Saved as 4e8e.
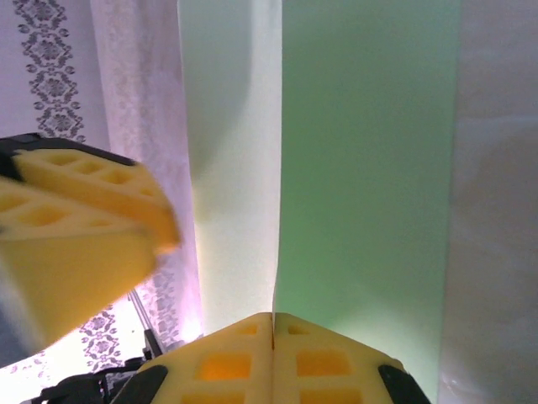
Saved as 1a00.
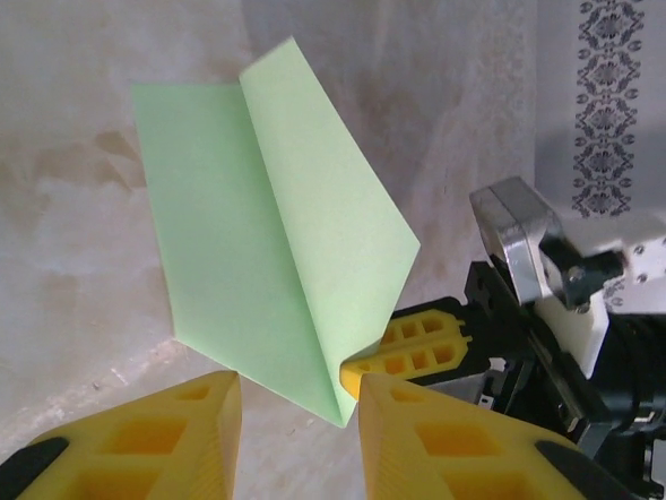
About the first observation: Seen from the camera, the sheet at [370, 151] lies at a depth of 95 mm.
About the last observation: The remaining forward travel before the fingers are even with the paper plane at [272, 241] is 113 mm.
